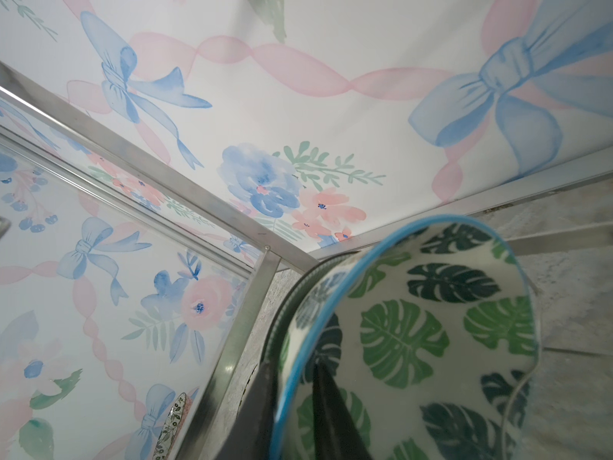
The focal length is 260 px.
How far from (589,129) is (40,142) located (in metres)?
0.873

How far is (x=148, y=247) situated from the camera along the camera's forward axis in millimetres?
657

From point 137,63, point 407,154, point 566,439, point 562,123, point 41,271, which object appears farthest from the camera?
point 41,271

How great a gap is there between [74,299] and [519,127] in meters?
0.799

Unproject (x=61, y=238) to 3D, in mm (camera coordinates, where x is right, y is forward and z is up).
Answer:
(-565, 564, -18)

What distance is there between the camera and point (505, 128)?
0.212 meters

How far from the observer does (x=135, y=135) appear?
1.333 ft

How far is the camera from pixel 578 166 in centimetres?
19.8

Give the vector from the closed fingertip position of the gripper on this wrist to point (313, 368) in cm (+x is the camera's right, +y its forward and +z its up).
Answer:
(0.8, -0.8, 0.7)

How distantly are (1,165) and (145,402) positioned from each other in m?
0.596

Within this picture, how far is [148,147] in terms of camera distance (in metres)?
0.424

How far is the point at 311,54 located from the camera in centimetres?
21.7

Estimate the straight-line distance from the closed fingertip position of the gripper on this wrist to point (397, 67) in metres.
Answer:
0.215

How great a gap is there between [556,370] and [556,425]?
25 millimetres

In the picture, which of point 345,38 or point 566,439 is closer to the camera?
point 566,439

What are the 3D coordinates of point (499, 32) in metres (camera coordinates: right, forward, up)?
(0.121, 0.169, 0.117)

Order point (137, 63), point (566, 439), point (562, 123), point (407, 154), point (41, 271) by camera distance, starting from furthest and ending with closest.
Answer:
point (41, 271)
point (137, 63)
point (407, 154)
point (562, 123)
point (566, 439)

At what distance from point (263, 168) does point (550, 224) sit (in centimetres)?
29.9

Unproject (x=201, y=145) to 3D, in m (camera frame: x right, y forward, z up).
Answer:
(-0.155, 0.369, 0.115)

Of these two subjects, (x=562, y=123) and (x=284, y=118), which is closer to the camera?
(x=562, y=123)

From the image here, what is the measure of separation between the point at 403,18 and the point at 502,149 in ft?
0.429

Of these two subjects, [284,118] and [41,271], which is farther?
[41,271]

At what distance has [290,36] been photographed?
210 millimetres

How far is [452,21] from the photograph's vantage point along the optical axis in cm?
17.2

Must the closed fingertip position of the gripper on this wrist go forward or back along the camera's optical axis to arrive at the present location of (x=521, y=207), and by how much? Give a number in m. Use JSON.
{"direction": "forward", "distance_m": 0.111}

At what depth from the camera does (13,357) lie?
1.573 ft

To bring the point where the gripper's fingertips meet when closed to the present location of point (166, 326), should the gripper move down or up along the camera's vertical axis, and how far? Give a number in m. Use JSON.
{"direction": "down", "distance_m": 0.178}
